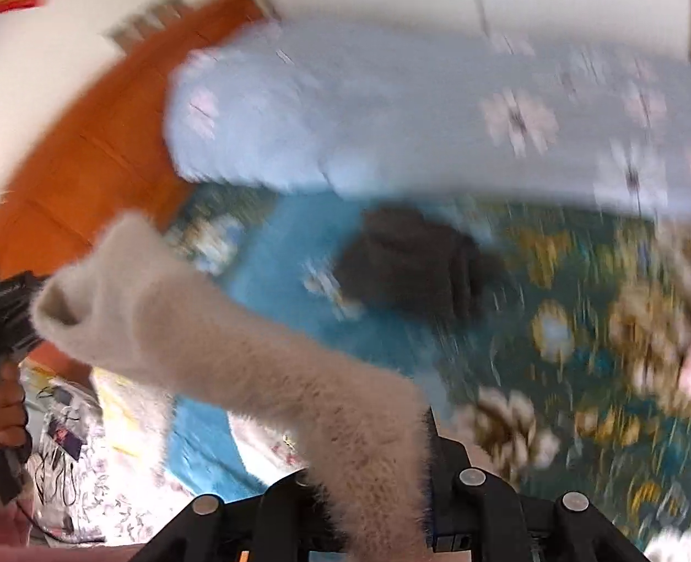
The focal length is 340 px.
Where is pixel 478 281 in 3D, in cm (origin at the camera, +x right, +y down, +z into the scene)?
(21.0, -0.1, 51.3)

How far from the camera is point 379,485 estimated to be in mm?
68

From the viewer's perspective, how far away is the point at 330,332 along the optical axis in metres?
0.551

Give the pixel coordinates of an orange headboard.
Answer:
[103, 144]

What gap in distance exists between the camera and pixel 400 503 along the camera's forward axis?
0.214 ft

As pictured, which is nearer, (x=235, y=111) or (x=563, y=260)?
(x=563, y=260)

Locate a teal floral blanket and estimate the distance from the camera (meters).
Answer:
(572,354), 0.401 meters

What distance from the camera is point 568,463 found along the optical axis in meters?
0.321

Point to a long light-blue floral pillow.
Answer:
[434,117]

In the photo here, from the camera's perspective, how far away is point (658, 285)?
39.4 cm

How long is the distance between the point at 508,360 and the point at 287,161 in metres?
0.682

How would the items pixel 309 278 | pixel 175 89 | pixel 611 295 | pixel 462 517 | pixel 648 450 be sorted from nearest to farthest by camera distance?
pixel 462 517, pixel 648 450, pixel 611 295, pixel 309 278, pixel 175 89

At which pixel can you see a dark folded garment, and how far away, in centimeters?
(412,266), 49.6 centimeters

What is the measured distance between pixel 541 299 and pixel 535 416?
0.187 meters

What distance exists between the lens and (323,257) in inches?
25.14

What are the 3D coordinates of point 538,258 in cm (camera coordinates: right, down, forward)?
(32.4, -4.5, 50.8)

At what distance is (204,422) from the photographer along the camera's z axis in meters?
0.542

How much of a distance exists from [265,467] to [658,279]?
73.3 centimetres

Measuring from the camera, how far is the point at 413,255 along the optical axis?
1.635ft

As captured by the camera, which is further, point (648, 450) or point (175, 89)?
point (175, 89)

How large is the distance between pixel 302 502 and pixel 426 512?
0.030 meters
